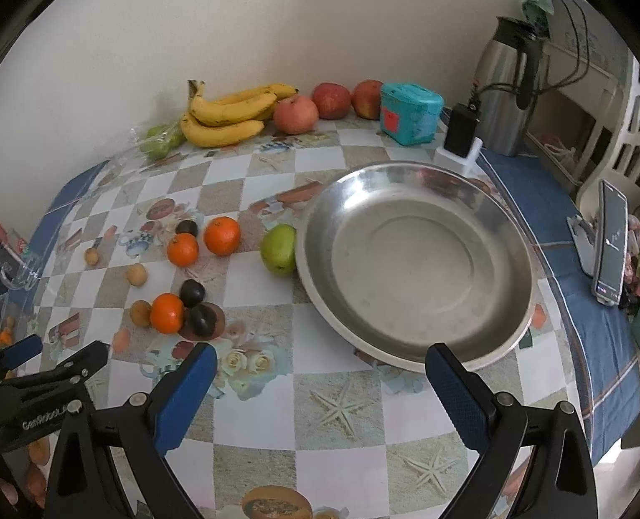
the green mango at pixel column 278, row 248 depth estimate:
21.4 cm
the counter at pixel column 341, row 478 z-depth:
13.4 cm
viewer distance to the back wall stand bananas at pixel column 224, row 117:
36.0 cm
range to the teal box at pixel column 410, row 113:
30.9 cm
